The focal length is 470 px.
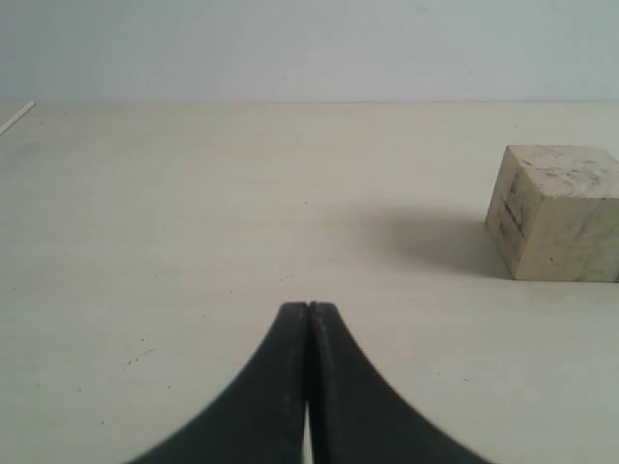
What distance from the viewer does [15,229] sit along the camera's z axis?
1.430 feet

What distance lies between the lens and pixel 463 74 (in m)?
0.645

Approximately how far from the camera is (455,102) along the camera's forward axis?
0.666 meters

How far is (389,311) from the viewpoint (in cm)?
34.4

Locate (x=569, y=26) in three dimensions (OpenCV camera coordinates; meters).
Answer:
(0.330, -0.232, 0.607)

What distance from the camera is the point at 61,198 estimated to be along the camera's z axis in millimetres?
476

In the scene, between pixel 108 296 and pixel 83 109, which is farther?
pixel 83 109

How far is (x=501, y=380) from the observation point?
0.972ft

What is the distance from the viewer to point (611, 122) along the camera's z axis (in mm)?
603

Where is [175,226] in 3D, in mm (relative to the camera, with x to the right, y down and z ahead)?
(-121, 15, 436)

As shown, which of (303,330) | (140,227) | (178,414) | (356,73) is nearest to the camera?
(303,330)

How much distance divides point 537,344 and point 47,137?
571mm

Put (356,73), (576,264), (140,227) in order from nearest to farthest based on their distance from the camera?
(576,264), (140,227), (356,73)

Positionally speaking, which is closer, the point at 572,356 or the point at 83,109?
the point at 572,356

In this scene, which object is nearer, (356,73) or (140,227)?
(140,227)

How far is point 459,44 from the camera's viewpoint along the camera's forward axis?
2.042 feet

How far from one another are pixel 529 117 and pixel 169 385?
0.544 m

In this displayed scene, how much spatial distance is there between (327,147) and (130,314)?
0.299 meters

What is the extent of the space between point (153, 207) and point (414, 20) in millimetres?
397

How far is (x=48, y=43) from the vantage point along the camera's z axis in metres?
0.638

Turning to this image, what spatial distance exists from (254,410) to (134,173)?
484mm

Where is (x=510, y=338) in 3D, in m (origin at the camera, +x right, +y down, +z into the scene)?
(0.136, 0.086, 0.322)

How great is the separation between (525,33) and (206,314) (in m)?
0.533
